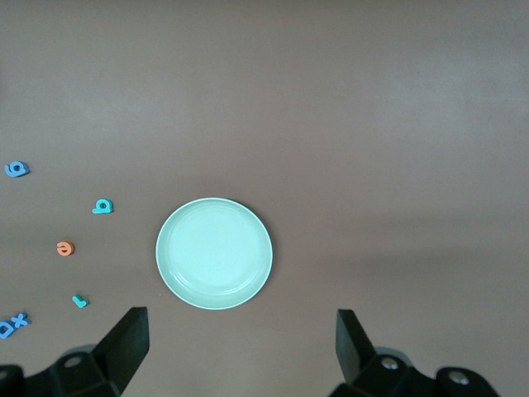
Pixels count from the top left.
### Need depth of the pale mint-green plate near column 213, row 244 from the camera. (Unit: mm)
about 564 mm

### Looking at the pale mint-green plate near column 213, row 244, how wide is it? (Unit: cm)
about 19.9 cm

